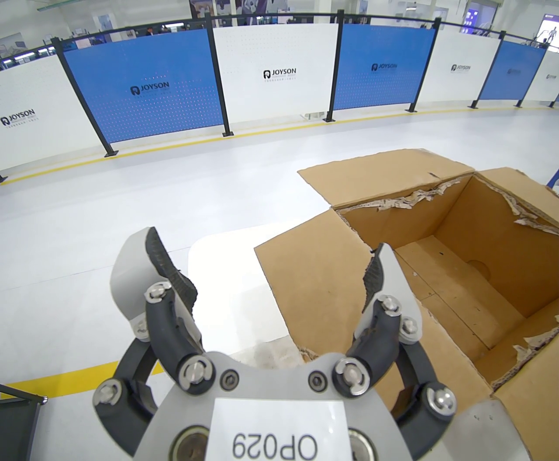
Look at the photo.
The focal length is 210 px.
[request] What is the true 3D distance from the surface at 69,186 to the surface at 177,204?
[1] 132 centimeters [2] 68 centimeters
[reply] 1
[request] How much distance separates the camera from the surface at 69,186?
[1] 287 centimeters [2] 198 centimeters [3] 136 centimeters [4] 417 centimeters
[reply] 2
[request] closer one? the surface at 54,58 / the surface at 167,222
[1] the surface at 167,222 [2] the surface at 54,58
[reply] 1
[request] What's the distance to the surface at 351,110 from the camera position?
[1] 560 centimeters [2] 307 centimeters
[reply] 2
